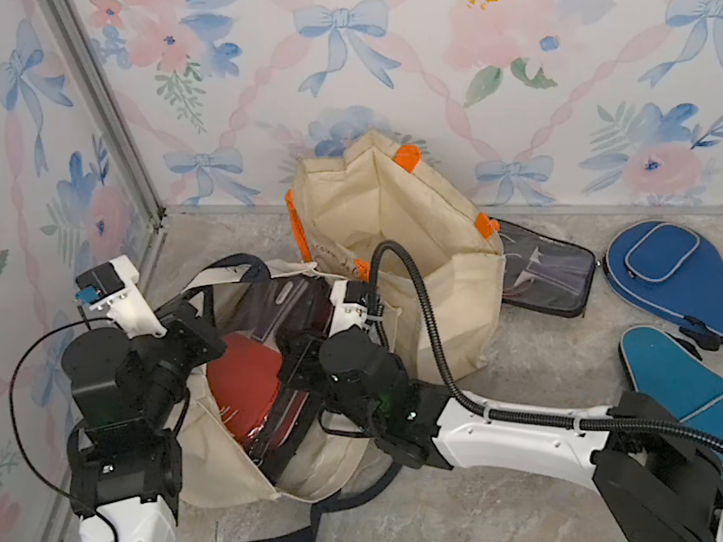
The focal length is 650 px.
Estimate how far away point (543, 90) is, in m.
1.07
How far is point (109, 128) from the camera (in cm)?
107.6
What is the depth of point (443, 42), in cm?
100.6
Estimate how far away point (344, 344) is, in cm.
67.0
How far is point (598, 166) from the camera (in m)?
1.19
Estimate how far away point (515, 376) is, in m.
1.01
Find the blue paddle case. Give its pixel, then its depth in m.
(672, 269), 1.083 m
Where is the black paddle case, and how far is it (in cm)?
(540, 273), 110.6 cm
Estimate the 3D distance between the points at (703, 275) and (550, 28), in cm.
48.2
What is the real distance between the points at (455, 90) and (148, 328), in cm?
64.3
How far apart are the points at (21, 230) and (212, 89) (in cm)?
36.6
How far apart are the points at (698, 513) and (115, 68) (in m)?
1.02
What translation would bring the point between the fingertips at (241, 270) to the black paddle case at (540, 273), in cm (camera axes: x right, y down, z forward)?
40.7, 0.0, 36.1
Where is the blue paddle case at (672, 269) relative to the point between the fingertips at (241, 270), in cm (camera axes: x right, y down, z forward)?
62.3, -0.5, 33.9
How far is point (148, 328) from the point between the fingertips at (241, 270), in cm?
12.9
